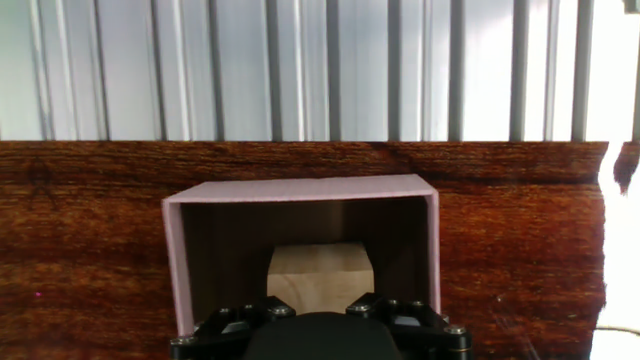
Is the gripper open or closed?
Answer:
The gripper looks open, with a gap between its two black fingers.
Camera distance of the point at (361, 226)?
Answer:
Roughly 31.3 cm from the viewpoint.
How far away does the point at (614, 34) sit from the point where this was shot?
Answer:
Estimated at 29.0 cm.
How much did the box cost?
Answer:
I can't tell the box's price from the photo.
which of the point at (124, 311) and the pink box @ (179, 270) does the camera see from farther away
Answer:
The point at (124, 311) is more distant.
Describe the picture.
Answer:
A black gripper reaches toward a pale wooden block inside an open, pinkish box on a dark reddish-brown wood-grain surface, with ribbed whitish-grey panelling behind it.
